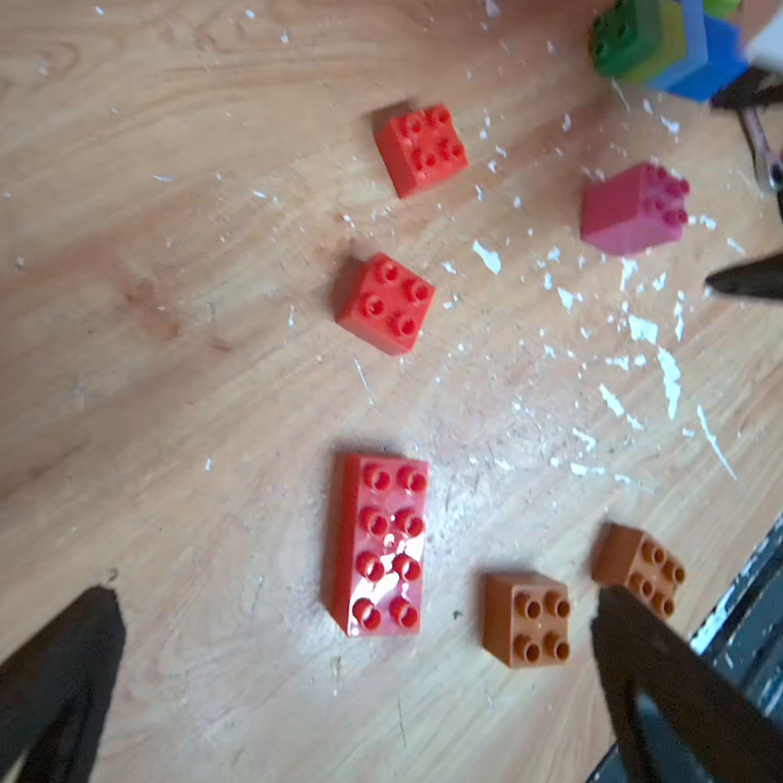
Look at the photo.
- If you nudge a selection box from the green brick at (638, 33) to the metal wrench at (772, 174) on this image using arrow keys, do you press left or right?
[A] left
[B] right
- B
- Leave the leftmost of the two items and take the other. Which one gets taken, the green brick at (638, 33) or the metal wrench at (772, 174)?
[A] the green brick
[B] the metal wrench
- B
